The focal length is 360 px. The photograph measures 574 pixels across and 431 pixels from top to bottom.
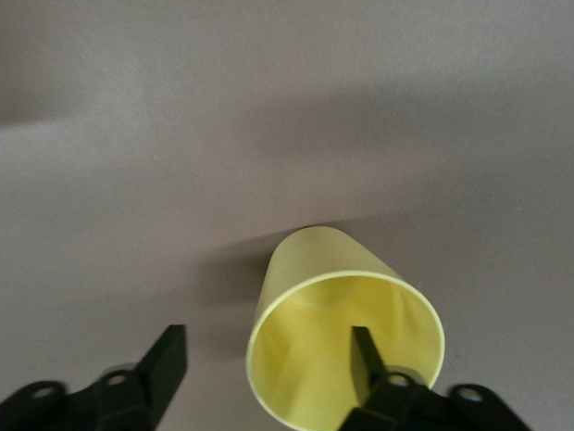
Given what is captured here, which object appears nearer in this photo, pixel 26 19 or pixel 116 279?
pixel 26 19

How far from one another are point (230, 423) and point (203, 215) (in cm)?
14.7

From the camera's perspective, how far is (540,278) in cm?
22.7

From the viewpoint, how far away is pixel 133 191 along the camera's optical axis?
0.195 meters

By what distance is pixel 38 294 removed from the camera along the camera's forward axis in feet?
0.678

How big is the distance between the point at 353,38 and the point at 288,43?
33 mm

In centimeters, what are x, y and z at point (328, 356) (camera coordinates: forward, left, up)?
(17.5, -2.0, -6.9)

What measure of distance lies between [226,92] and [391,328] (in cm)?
14.1

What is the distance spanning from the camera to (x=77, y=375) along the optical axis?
0.222 meters

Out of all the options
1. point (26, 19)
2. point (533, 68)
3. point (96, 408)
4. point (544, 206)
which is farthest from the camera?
point (544, 206)

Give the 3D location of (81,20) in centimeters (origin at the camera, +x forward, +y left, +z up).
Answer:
(17.2, 9.9, 9.3)

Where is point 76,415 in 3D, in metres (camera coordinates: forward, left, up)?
(0.102, 0.060, -0.057)

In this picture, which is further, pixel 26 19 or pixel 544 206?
pixel 544 206

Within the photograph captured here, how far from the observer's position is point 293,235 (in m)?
0.202

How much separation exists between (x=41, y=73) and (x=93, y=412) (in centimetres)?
16.1

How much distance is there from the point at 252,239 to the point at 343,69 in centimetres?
10.4

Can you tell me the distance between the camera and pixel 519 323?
0.235 meters

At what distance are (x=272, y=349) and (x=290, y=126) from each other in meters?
0.113

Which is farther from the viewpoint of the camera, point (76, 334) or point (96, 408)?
point (76, 334)

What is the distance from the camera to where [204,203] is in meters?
0.199

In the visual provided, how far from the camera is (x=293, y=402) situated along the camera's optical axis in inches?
5.71

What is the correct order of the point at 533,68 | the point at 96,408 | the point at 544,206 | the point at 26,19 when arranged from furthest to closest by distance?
the point at 544,206, the point at 533,68, the point at 26,19, the point at 96,408

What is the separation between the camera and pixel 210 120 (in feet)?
0.616
